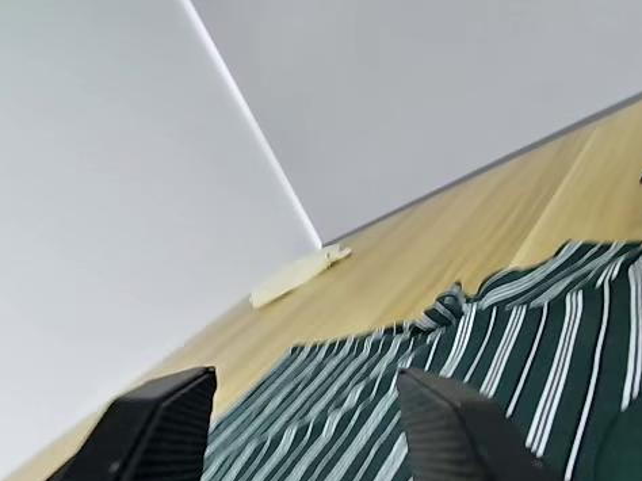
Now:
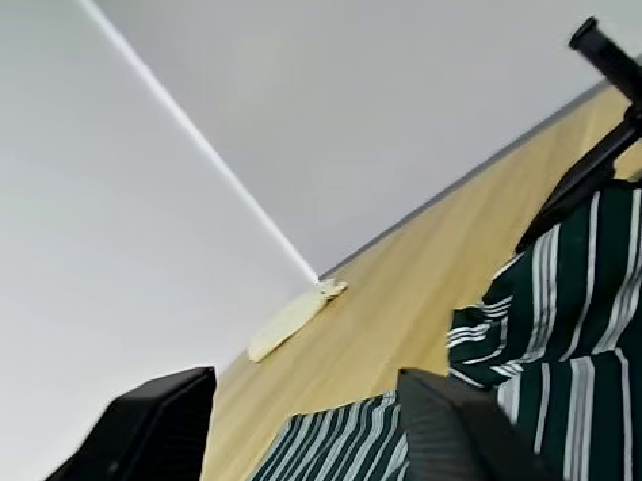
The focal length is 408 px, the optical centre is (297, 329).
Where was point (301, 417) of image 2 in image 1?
[300, 348]
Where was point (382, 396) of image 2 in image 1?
[372, 333]
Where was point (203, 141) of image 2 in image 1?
[238, 94]
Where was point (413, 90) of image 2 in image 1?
[442, 85]
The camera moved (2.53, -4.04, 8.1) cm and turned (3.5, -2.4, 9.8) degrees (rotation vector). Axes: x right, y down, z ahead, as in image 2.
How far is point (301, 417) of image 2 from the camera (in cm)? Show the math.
In image 1: (300, 348)
Lens distortion: small
Corrected for the turn = (300, 348) rotated by (-3.5, 2.4, -9.8) degrees = (322, 371)
Parallax in y = 371 - 417 = -46 px
Pixels from centre = 371 - 329 = 42 px
Depth = (focal length * move down - pixels from centre * move ahead) / parallax = (408 * (-4.04) - 42 * 8.1) / (-46) = (-1648.32 - 340.2) / (-46) = -1988.52 / (-46) = 43.2 cm
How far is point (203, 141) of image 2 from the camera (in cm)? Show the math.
In image 1: (238, 94)
Lens distortion: small
Corrected for the turn = (238, 94) rotated by (-3.5, 2.4, -9.8) degrees = (221, 139)
Parallax in x = 221 - 203 = 18 px
Pixels from centre = 221 - 297 = -76 px
Depth = (focal length * move right - pixels from centre * move ahead) / parallax = (408 * 2.53 - (-76) * 8.1) / 18 = (1032.24 - (-615.6)) / 18 = 1647.84 / 18 = 91.5 cm
